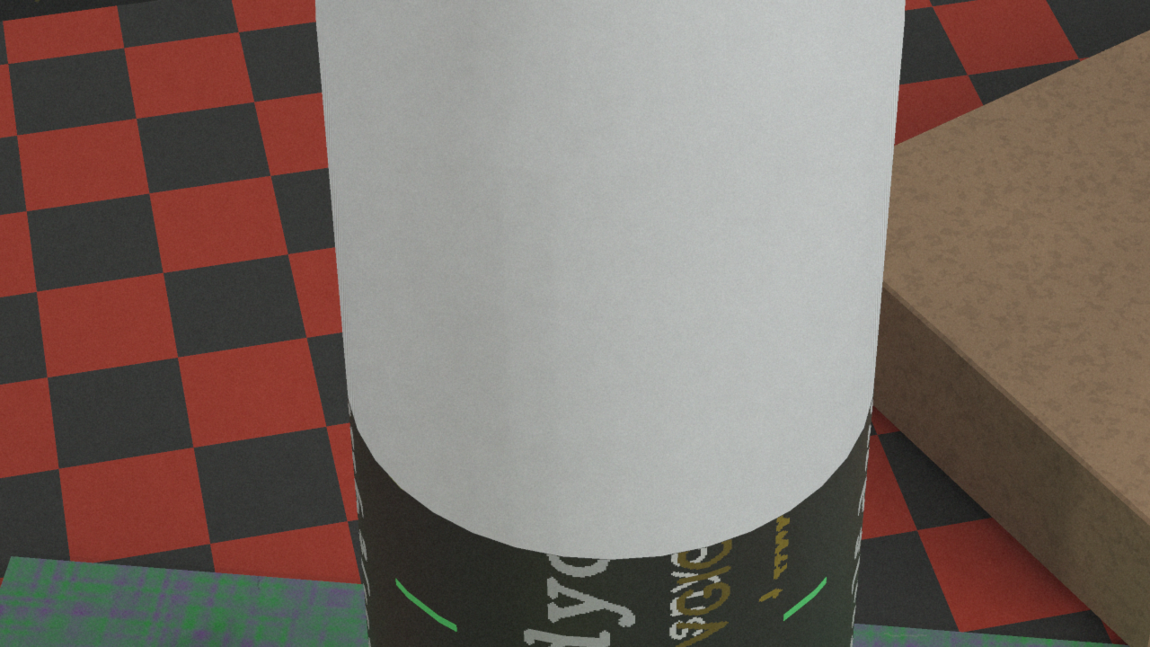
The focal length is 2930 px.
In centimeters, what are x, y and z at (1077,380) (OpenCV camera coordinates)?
(11.2, 1.3, 65.2)

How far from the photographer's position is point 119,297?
738mm

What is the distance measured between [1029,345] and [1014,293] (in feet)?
0.06

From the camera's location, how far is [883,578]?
0.67m

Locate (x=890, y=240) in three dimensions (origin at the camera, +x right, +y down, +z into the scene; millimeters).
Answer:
(74, -19, 687)

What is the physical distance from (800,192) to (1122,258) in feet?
0.92

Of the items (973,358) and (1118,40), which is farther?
(1118,40)

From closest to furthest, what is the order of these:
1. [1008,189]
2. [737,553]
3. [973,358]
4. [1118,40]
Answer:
[737,553] < [973,358] < [1008,189] < [1118,40]

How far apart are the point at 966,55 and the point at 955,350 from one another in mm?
169

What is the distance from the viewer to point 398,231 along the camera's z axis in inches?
16.90

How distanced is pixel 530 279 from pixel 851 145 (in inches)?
1.98

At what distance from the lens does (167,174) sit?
77.4 cm

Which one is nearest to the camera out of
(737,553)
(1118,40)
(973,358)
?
(737,553)

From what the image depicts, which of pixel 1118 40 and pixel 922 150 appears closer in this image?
pixel 922 150

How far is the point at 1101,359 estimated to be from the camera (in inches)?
25.86

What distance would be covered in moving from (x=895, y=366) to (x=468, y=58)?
11.72 inches

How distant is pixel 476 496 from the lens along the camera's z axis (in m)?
0.46

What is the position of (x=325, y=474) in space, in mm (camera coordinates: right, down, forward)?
(-59, 36, 692)

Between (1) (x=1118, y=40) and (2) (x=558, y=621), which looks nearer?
(2) (x=558, y=621)

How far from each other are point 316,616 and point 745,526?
8.48 inches

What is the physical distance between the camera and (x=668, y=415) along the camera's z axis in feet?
1.44

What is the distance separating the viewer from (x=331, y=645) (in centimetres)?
65.0

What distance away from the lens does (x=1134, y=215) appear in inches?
27.29
